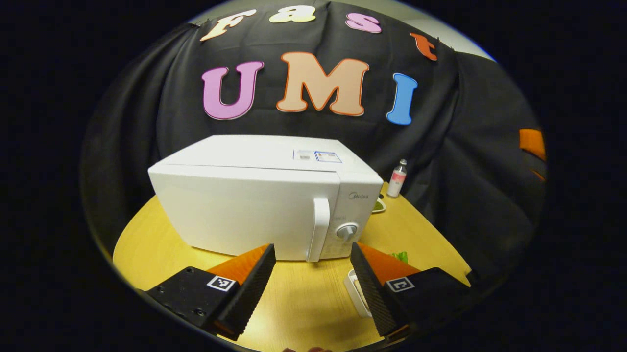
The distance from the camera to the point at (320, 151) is 30.3 cm.
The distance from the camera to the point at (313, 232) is 21.0 cm.
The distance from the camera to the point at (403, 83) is 48.4 cm.
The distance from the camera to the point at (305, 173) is 20.0 cm.
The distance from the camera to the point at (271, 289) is 22.6 cm.
